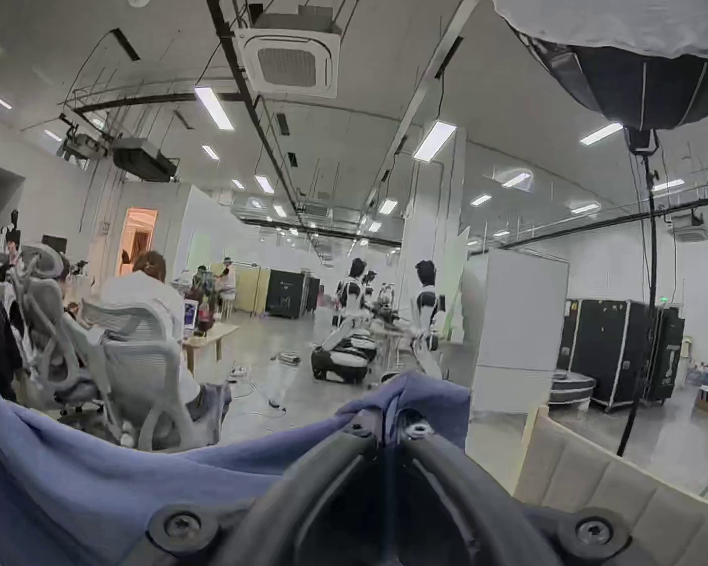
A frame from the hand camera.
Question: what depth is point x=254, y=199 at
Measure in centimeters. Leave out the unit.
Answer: 792.0

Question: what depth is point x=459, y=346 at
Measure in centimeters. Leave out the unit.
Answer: 311.2

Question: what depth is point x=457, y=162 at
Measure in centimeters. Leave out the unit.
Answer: 550.8

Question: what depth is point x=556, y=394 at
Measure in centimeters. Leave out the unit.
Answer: 261.5

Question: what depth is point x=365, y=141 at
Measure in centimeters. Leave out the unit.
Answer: 624.5

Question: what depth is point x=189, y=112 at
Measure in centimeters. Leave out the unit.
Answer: 536.3

